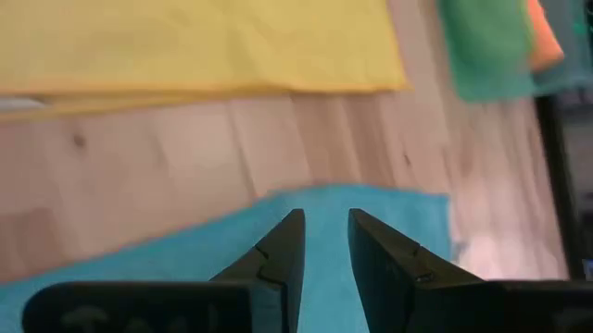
> what depth is the spot at pixel (164, 178) at
Options: 15.7 centimetres | 10.2 centimetres | 6.7 centimetres
15.7 centimetres
> Work out how far the spot at pixel (246, 155) is from the camera's viewpoint.
Options: 18.2 centimetres | 10.4 centimetres
18.2 centimetres
> What depth does the camera see the spot at pixel (63, 43) at?
Options: 13.7 centimetres | 9.8 centimetres
13.7 centimetres
